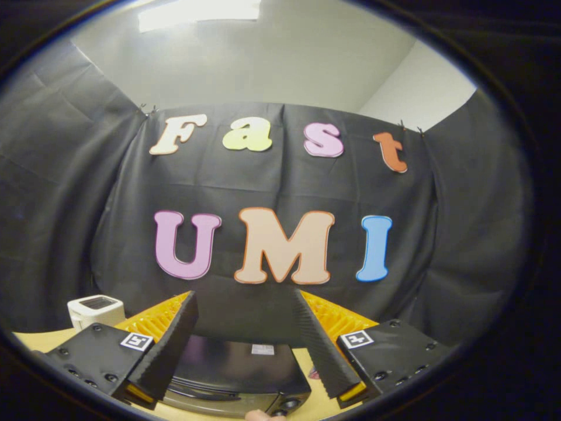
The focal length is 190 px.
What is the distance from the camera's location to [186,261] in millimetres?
622

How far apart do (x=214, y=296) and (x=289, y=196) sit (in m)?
0.506

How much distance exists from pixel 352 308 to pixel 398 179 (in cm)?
67.7

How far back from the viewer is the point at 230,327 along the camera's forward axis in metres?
0.557

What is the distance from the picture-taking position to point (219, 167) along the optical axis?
74.7 cm

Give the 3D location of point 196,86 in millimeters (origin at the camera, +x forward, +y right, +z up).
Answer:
(1671, -912, 1758)

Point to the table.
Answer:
(40, 339)

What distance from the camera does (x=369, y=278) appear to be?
649 mm

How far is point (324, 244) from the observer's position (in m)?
0.666

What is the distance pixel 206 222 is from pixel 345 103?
8.016 feet

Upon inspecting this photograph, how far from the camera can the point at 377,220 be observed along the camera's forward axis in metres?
0.710

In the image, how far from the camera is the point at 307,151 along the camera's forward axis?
2.640 feet

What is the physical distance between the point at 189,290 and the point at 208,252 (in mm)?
186

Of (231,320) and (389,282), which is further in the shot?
(389,282)

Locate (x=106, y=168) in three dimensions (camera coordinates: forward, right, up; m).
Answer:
(0.625, -0.839, 0.257)

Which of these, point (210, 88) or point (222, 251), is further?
point (210, 88)

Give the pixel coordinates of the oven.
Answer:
(232, 368)

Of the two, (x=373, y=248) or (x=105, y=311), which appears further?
(x=373, y=248)

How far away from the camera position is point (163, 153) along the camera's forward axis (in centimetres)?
77.1
